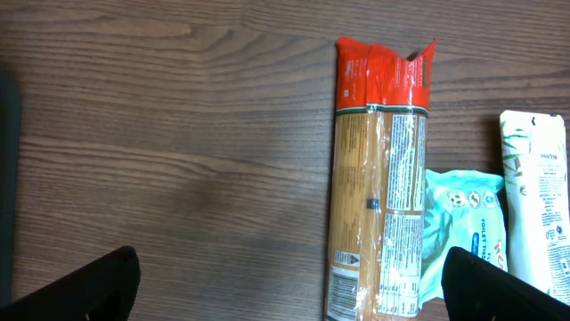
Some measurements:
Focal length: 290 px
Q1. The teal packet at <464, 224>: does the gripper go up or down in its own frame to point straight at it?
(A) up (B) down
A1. B

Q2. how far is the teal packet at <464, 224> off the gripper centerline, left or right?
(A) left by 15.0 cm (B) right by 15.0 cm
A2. B

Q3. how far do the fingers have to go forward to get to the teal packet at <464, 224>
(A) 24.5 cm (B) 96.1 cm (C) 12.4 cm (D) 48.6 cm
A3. C

